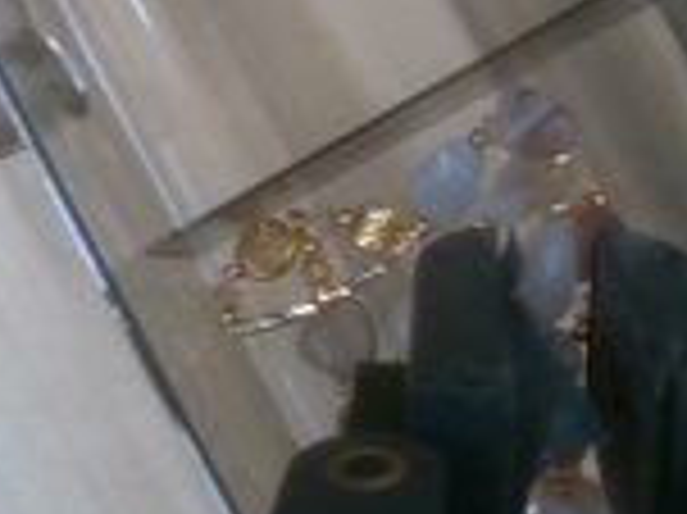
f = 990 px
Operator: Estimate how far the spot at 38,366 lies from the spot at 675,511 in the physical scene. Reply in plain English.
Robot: Close to 110 millimetres.
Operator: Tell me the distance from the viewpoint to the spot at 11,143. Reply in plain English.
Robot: The depth is 116 millimetres.
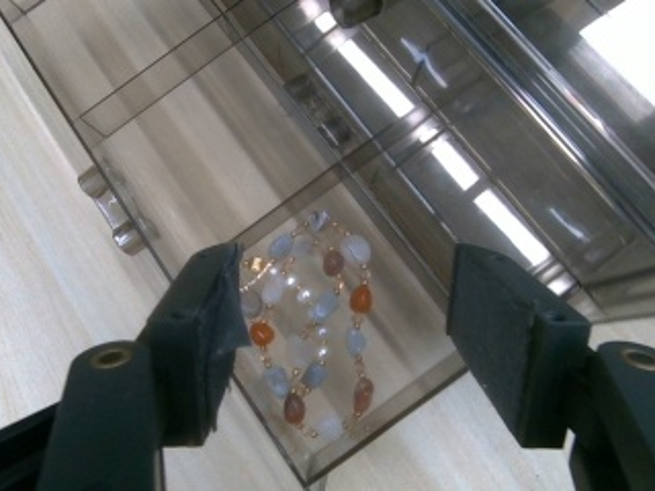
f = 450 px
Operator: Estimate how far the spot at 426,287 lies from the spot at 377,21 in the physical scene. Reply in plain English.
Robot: Close to 108 millimetres.
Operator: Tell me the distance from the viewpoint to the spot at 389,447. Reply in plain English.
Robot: The depth is 176 millimetres.
